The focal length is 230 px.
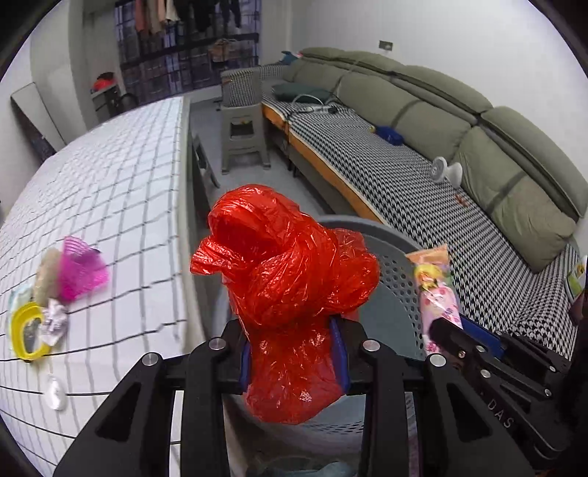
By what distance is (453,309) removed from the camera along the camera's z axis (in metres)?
0.14

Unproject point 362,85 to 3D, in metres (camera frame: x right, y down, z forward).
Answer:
(0.490, -1.148, 1.256)

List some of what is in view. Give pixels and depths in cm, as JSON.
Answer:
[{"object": "red bag", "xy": [286, 290], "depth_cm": 8.3}]

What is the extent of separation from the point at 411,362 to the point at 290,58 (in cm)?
333.4

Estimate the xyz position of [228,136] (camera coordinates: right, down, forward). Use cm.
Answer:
(-46.2, -77.0, 140.3)

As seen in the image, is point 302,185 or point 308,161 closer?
point 308,161

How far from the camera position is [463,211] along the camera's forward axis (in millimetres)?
736

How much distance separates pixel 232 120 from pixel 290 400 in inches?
62.11

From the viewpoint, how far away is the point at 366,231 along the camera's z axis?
0.28 metres

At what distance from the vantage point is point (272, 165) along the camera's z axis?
5.358ft

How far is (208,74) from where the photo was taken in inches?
101.98

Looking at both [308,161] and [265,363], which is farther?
[308,161]

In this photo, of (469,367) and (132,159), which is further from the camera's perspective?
(132,159)

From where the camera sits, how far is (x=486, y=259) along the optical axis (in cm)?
57.6

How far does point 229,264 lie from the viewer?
3.52 inches

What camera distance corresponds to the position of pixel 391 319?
31.1 centimetres

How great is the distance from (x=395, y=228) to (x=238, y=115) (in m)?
1.22
